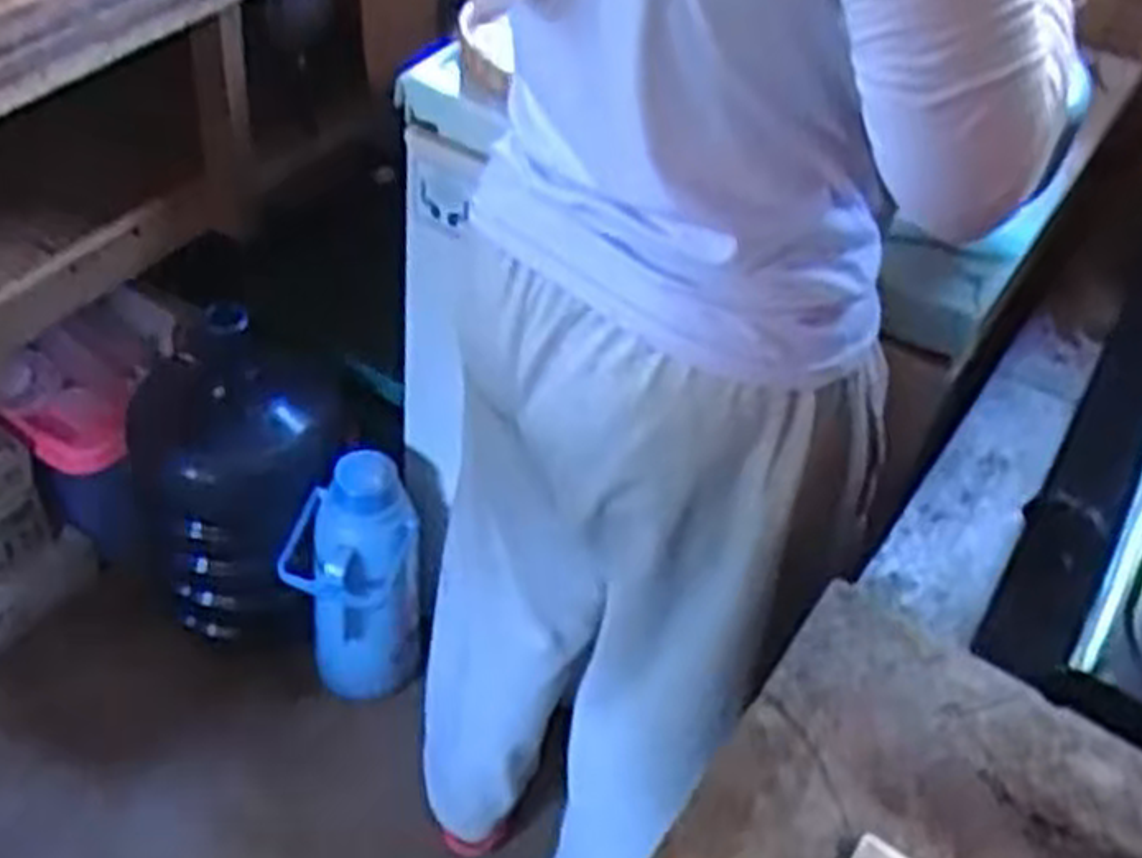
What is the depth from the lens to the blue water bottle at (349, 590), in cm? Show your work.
Opposite edges: (355, 450), (353, 700)
Real size parallel to the image plane: about 31.6 cm
Apparent size = sqrt((355 - 353)^2 + (700 - 450)^2) = 250 px
Focal length: about 1270 px
Depth = focal length * real size / apparent size = 1270 * 31.6 / 250 = 160.5 cm
